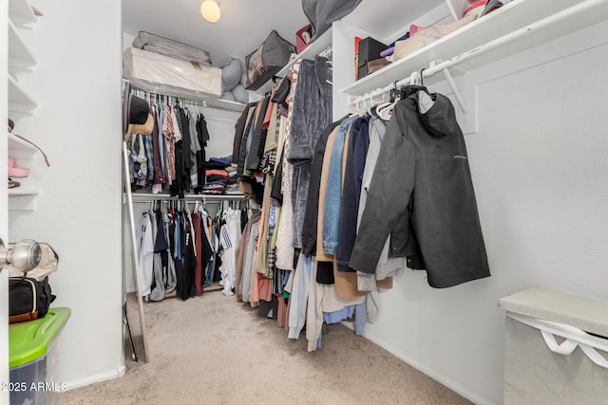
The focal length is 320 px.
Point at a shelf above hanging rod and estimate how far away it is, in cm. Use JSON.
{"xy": [189, 97], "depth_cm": 264.3}
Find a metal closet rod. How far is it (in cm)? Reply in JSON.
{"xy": [188, 197], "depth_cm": 274.2}
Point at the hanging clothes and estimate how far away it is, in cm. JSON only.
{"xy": [426, 196], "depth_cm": 124.7}
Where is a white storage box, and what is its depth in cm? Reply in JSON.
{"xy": [169, 74], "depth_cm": 245.6}
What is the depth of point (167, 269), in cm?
252.4
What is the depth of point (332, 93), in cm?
172.5
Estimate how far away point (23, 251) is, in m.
0.750
